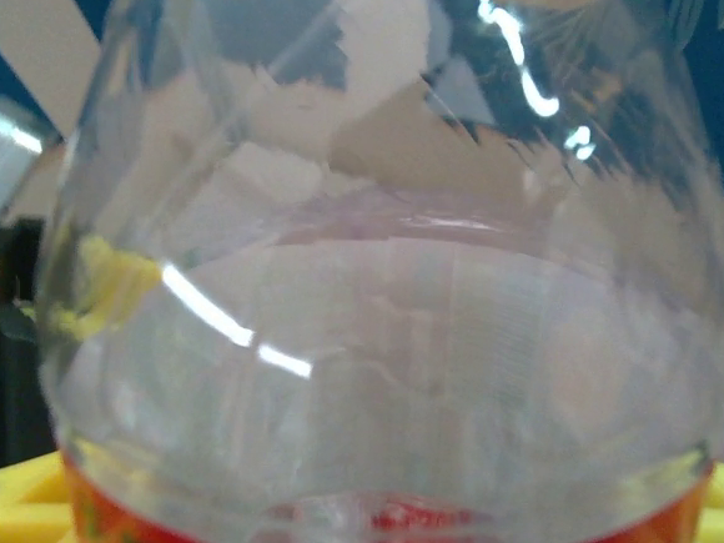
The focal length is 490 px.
Quick one: depth of point column 25, row 170? No need to be exact. Reply in plain English. Answer: Around 192 millimeters.
Please report the distance between the lens and point column 624, row 43. No need to be exact. Reply in plain English. Answer: 377 millimeters, roughly.
Is point column 40, row 421 at less than 100 millimeters from the camera? True or false? Answer: false
how much farther is point column 682, row 90 compared to point column 723, row 507
No need to be exact. Reply in plain English. Answer: 333 millimeters, approximately.
how far away is point column 640, row 26 from the camera in this shot
No need to be exact. Reply in plain English. Answer: It's about 376 millimeters away.
